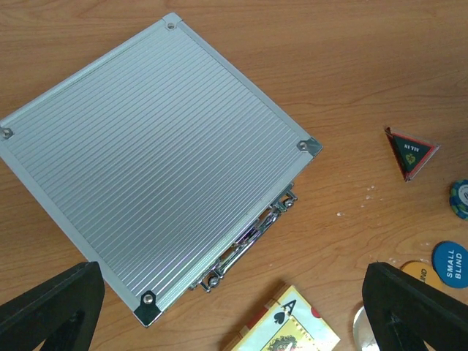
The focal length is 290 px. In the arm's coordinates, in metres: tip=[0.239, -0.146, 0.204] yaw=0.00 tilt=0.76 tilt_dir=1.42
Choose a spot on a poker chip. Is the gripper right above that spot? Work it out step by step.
Poker chip: at (449, 255)
Going straight down, the gripper lands at: (209, 274)
Offset right in the picture ≈ 0.266 m
Offset up in the picture ≈ 0.018 m
Picture right, in the arm's axes = (cos(yaw), sin(yaw)) = (cos(0.00), sin(0.00)) = (1.000, 0.000)
Picture up, in the arm's axes = (-sin(yaw), cos(yaw)) = (0.000, 1.000)
Move = offset right * picture right + offset up * picture up = 0.266 * (1.000, 0.000) + 0.018 * (0.000, 1.000) = (0.266, 0.018) m
Goal = tip + move = (0.239, -0.146) + (0.266, 0.018) = (0.505, -0.128) m
Distance to move = sqrt(0.266^2 + 0.018^2) = 0.267 m
Lined up (within 0.02 m)? 0.267 >= 0.02, so no
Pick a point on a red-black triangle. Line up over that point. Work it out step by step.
Red-black triangle: at (413, 151)
Going straight down, the gripper lands at: (209, 274)
Offset right in the picture ≈ 0.245 m
Offset up in the picture ≈ 0.139 m
Picture right, in the arm's axes = (cos(yaw), sin(yaw)) = (cos(0.00), sin(0.00)) = (1.000, 0.000)
Picture up, in the arm's axes = (-sin(yaw), cos(yaw)) = (0.000, 1.000)
Move = offset right * picture right + offset up * picture up = 0.245 * (1.000, 0.000) + 0.139 * (0.000, 1.000) = (0.245, 0.139) m
Goal = tip + move = (0.239, -0.146) + (0.245, 0.139) = (0.484, -0.007) m
Distance to move = sqrt(0.245^2 + 0.139^2) = 0.282 m
Lined up already (within 0.02 m)? 0.282 >= 0.02, so no
